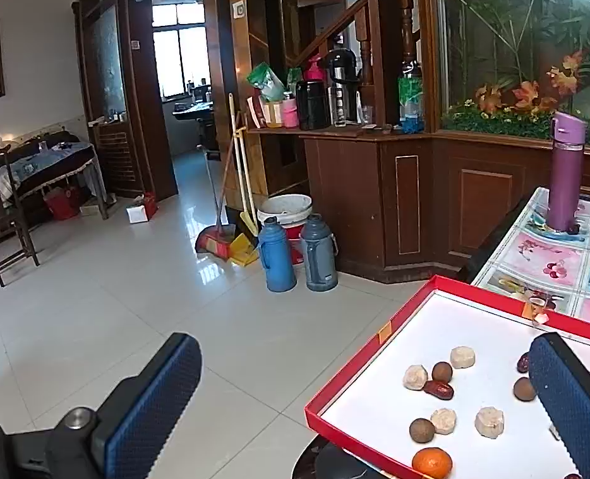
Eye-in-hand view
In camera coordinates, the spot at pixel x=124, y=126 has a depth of 3.50 m.
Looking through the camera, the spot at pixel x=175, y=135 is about 4.47 m away.
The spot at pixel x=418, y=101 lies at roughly 1.52 m from the camera.
